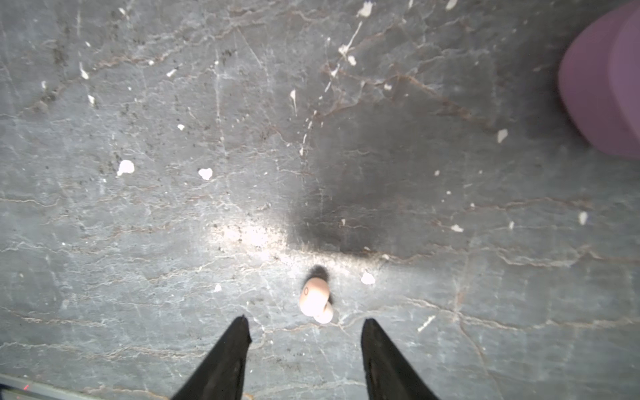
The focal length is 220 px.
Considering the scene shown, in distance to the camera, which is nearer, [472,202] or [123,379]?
[472,202]

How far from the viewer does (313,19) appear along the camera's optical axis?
107mm

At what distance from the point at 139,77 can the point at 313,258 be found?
0.136 m

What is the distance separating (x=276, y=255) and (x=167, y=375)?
5.41 inches

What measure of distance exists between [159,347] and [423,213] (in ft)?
0.675

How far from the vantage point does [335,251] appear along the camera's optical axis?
0.440 feet

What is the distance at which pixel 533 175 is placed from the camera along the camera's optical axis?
0.367ft

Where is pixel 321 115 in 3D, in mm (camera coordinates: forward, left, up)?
(117, -8, 42)

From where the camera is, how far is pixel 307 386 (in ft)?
0.531

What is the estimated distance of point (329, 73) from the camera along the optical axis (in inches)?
4.39

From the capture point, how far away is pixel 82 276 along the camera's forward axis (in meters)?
0.162

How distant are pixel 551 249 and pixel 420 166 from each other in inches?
3.23

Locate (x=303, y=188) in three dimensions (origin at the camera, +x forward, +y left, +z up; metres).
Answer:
(0.127, 0.002, 0.007)

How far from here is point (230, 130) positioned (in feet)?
0.407

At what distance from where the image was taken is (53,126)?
0.136 metres

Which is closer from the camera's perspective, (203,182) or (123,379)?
(203,182)

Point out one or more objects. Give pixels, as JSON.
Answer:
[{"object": "lilac case", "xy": [602, 79]}]

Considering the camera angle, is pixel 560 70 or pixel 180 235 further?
pixel 180 235
